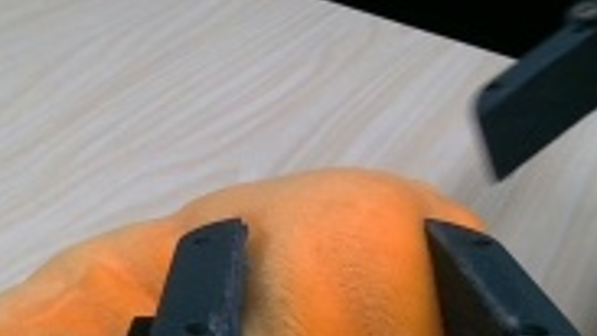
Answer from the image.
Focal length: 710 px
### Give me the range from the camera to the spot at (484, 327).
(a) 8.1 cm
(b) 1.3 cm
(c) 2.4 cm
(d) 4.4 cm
a

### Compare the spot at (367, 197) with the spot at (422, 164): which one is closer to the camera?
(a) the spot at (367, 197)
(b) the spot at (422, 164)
a

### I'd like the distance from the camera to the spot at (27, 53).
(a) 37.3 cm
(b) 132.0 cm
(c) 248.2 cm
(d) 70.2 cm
a

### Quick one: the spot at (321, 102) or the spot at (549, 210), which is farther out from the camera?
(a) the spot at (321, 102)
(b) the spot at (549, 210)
a

